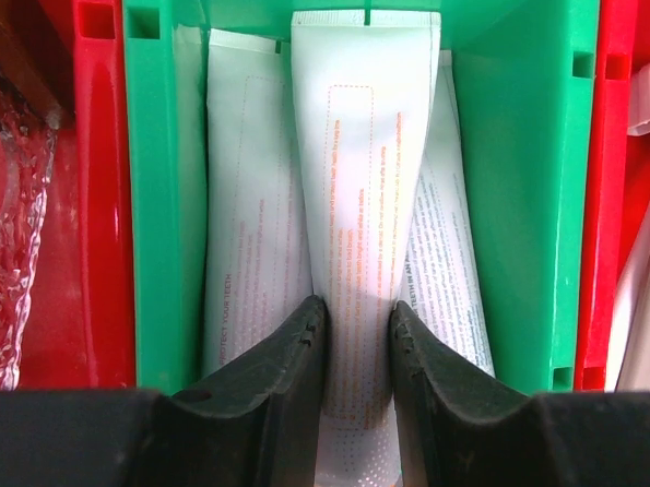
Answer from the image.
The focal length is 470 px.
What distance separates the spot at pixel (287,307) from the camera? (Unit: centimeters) Roughly 14.6 centimetres.
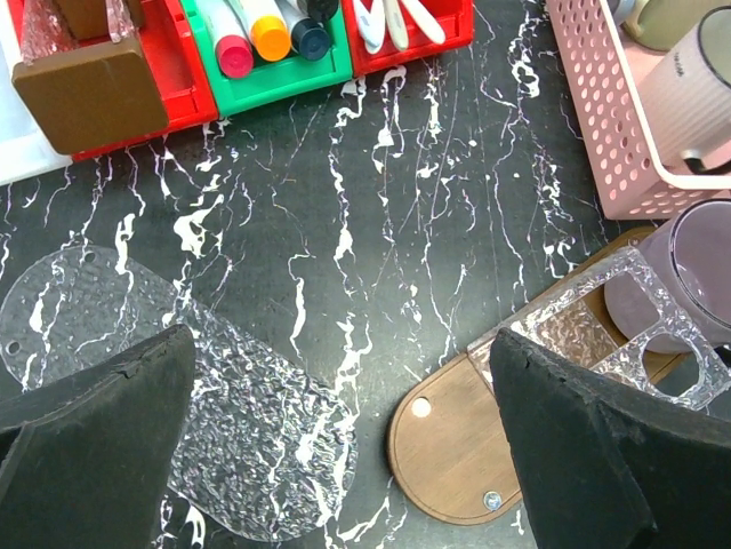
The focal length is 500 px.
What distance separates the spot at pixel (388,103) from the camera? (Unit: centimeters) Roughly 45.9 centimetres.
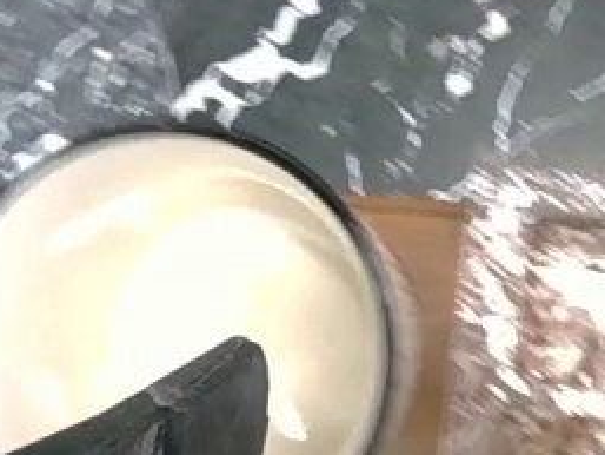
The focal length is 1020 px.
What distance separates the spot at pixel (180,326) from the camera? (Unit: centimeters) Roughly 20.3 centimetres.
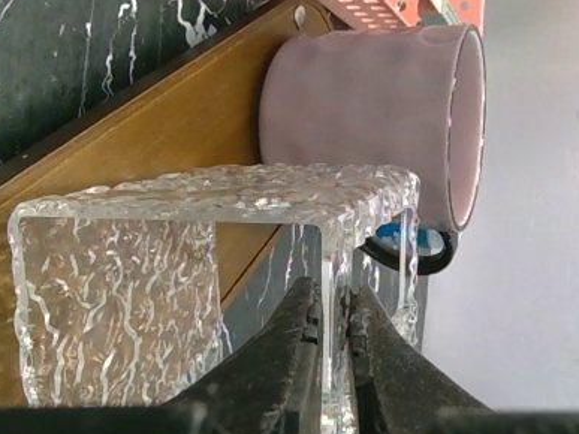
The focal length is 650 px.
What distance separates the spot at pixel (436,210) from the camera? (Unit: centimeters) Roughly 25.9 centimetres.
